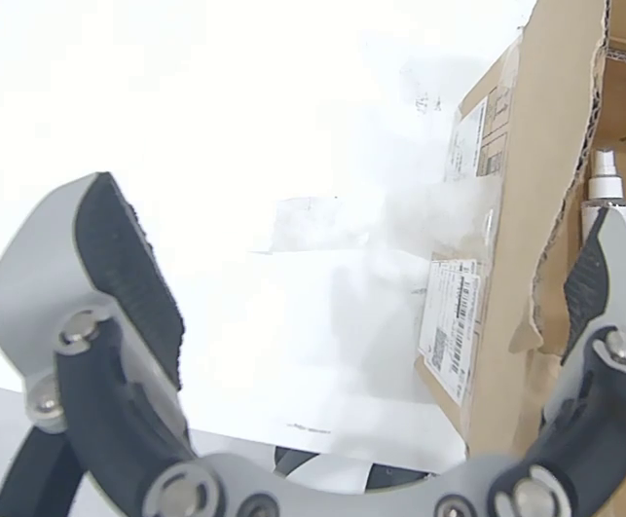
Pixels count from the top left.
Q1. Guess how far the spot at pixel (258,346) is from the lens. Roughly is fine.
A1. Looking through the camera, the spot at pixel (258,346) is about 16 inches away.

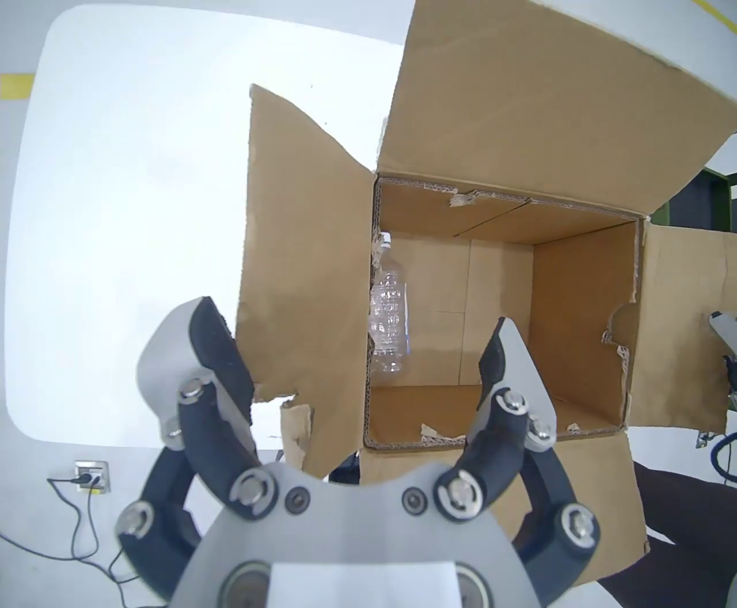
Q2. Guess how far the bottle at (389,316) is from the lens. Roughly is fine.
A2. Looking through the camera, the bottle at (389,316) is about 15 inches away.

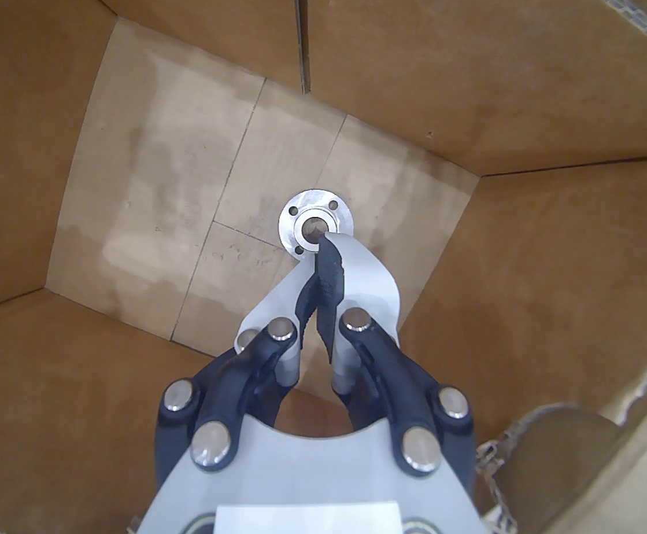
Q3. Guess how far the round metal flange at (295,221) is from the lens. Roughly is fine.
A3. Looking through the camera, the round metal flange at (295,221) is about 8 inches away.

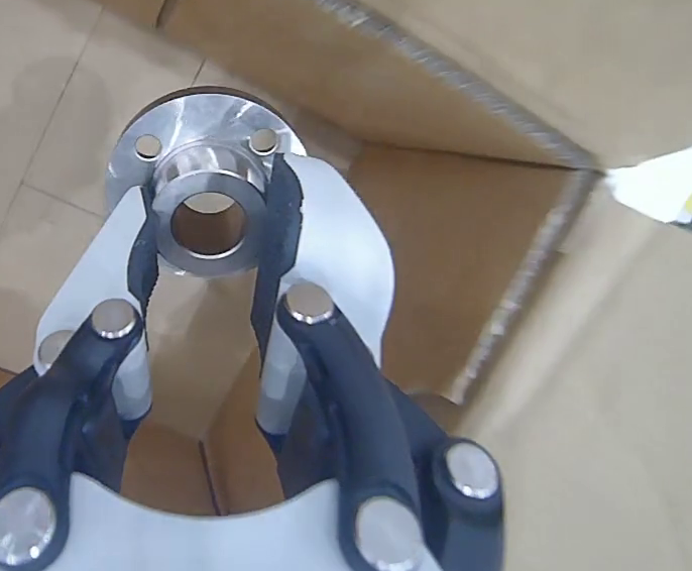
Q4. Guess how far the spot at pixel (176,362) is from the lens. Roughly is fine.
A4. Looking through the camera, the spot at pixel (176,362) is about 12 inches away.

